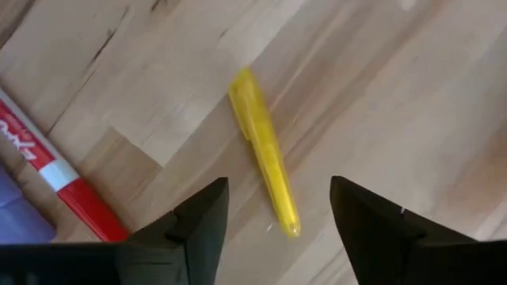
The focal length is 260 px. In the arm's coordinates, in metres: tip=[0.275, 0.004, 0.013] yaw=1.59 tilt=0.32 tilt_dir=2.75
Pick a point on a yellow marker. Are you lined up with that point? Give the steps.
Yellow marker: pixel (263, 150)
Going straight down, the gripper lands at: (275, 177)
Gap right in the picture ≈ -0.006 m
Gap up in the picture ≈ 0.013 m
Picture right, in the arm's axes = (cos(yaw), sin(yaw)) = (cos(1.59), sin(1.59)) = (-0.019, 1.000)
Picture up, in the arm's axes = (-sin(yaw), cos(yaw)) = (-1.000, -0.019)
Move = gap right × picture right + gap up × picture up = -0.006 × (-0.019, 1.000) + 0.013 × (-1.000, -0.019) = (-0.013, -0.006) m
New position = tip + move = (0.275, 0.004) + (-0.013, -0.006) = (0.262, -0.002) m
Length of the move = √((-0.013)² + (-0.006)²) = 0.014 m
Lined up (within 0.02 m)? 0.014 < 0.02, so yes
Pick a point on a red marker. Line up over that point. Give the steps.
Red marker: pixel (67, 186)
Going straight down, the gripper lands at: (275, 177)
Gap right in the picture ≈ -0.097 m
Gap up in the picture ≈ -0.002 m
Picture right, in the arm's axes = (cos(yaw), sin(yaw)) = (cos(1.59), sin(1.59)) = (-0.019, 1.000)
Picture up, in the arm's axes = (-sin(yaw), cos(yaw)) = (-1.000, -0.019)
Move = gap right × picture right + gap up × picture up = -0.097 × (-0.019, 1.000) + (-0.002) × (-1.000, -0.019) = (0.004, -0.097) m
New position = tip + move = (0.275, 0.004) + (0.004, -0.097) = (0.279, -0.093) m
Length of the move = √(0.004² + (-0.097)²) = 0.097 m
Lined up already (within 0.02 m)? 0.097 ≥ 0.02, so no
